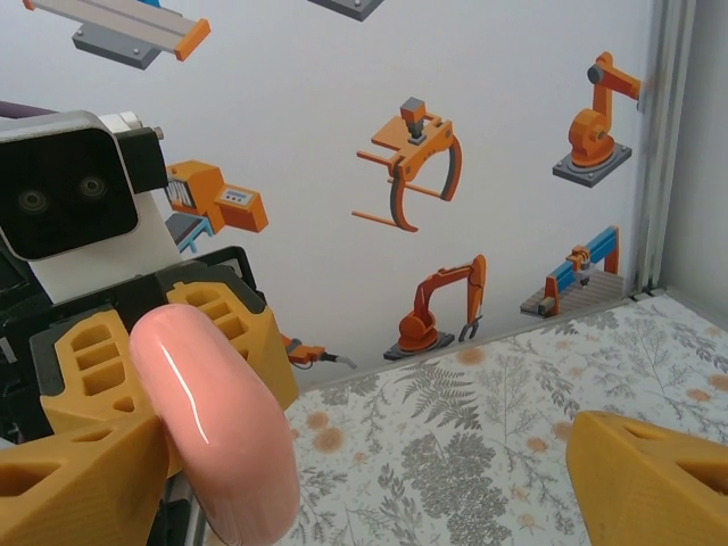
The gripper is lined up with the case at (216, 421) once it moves 29 mm left and 9 mm up.
